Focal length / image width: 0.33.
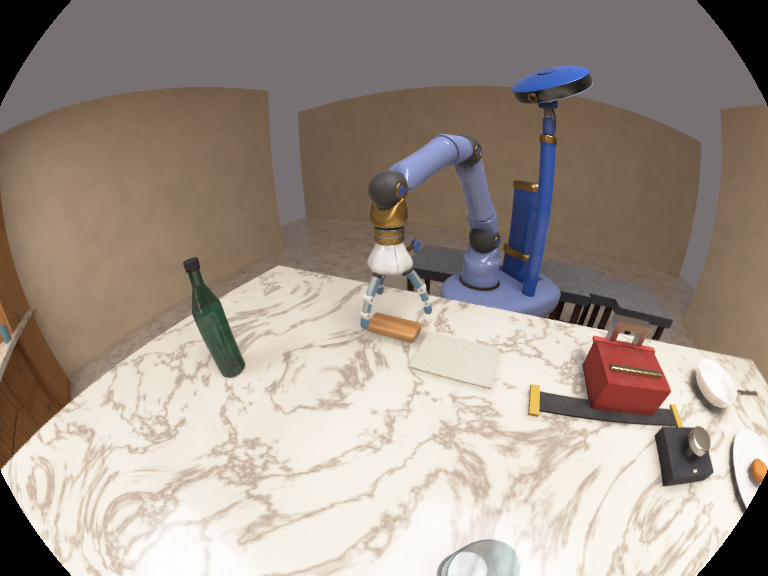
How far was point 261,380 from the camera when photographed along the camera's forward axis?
479 millimetres

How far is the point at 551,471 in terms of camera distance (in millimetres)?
268

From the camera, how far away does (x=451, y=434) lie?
0.366 meters

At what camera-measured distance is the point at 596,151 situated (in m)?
2.932

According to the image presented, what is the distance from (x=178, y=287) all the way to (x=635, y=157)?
294.04 inches

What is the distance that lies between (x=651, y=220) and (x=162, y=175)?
25.170 feet

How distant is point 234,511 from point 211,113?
3.901m

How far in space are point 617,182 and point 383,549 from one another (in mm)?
5475

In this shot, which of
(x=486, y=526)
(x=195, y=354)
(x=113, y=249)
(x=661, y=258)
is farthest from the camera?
(x=661, y=258)

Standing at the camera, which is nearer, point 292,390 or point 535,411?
point 535,411

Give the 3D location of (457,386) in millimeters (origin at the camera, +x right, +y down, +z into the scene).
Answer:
(143, 192, 460)

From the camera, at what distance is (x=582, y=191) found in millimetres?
3391

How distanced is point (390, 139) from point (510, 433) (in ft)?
17.671

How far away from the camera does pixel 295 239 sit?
470.4 centimetres

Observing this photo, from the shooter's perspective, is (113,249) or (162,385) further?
(113,249)

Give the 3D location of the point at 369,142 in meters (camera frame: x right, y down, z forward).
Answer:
(-0.308, -3.092, 4.839)

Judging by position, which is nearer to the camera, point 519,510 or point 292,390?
point 519,510

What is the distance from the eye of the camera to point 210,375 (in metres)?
0.477

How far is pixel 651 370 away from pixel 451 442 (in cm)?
44.1

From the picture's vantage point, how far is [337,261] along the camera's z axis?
3541 millimetres

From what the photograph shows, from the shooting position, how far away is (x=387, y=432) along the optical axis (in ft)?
1.243

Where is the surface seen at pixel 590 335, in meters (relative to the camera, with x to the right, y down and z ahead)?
(0.576, 0.132, 0.543)

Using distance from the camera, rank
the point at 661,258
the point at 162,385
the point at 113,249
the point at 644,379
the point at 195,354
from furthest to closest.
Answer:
the point at 661,258 → the point at 113,249 → the point at 195,354 → the point at 162,385 → the point at 644,379
